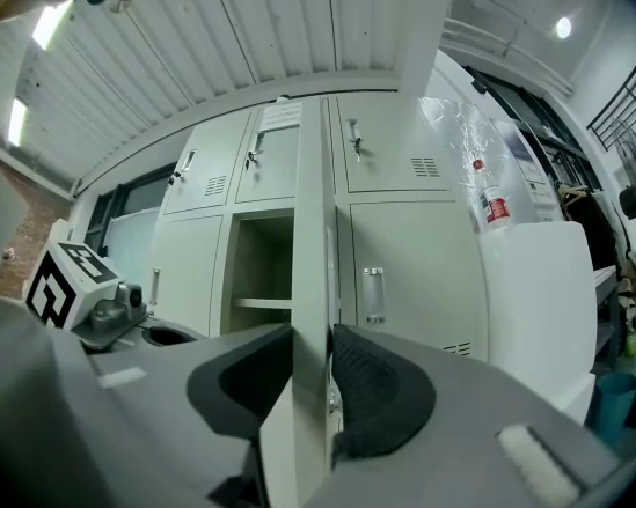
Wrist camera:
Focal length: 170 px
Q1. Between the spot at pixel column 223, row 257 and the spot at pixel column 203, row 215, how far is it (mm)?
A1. 150 mm.

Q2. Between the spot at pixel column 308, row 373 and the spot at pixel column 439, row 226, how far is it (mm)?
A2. 386 mm.

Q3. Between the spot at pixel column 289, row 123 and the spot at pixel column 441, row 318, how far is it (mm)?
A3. 661 mm.

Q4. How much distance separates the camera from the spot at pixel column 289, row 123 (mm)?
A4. 463 mm.

